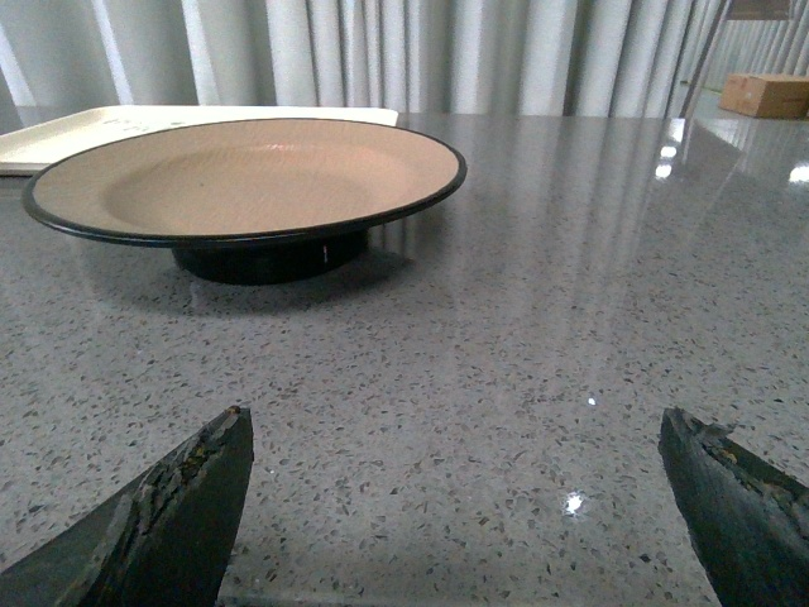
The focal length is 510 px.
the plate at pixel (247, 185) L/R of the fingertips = left
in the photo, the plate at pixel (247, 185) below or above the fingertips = above
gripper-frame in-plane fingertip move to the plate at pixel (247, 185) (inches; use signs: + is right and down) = [-4.5, 1.0]
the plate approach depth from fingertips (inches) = 10.0
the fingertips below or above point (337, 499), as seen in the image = above
